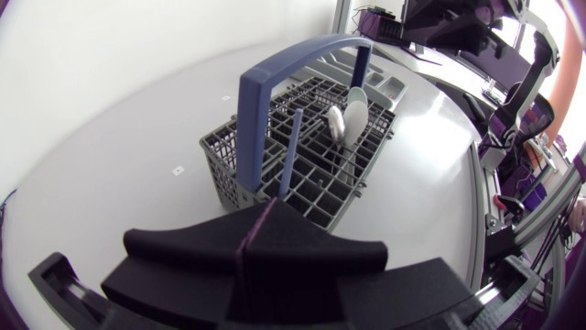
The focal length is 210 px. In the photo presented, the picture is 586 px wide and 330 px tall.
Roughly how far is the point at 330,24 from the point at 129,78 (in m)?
1.344

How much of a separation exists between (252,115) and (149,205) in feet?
0.830

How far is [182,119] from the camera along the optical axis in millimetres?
407

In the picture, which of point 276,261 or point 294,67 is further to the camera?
point 294,67

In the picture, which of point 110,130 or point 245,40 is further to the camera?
point 245,40

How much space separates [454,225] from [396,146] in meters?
0.212

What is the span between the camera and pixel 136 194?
265 mm

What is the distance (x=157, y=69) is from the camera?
0.525 meters

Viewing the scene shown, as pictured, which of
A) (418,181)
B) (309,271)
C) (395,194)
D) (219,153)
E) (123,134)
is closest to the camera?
(309,271)

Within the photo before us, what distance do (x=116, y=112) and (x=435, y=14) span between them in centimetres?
69.0

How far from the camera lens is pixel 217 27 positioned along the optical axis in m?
0.630

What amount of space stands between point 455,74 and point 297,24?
124.7 cm

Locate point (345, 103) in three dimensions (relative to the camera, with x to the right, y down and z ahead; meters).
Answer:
(0.079, -0.060, 0.256)

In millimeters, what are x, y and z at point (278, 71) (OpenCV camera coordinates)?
(-3, -44, 110)

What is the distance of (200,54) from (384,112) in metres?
0.639

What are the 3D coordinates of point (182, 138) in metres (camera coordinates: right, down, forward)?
(-0.195, -0.020, 0.365)

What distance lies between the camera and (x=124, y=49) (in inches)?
15.63

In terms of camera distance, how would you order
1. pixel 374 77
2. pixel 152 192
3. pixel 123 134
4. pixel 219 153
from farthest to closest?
pixel 374 77
pixel 123 134
pixel 152 192
pixel 219 153

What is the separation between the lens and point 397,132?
43.8cm

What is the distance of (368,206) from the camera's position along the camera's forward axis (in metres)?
0.291

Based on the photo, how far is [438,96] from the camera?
66.1cm

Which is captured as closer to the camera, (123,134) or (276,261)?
(276,261)

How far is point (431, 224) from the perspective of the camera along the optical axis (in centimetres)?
26.7
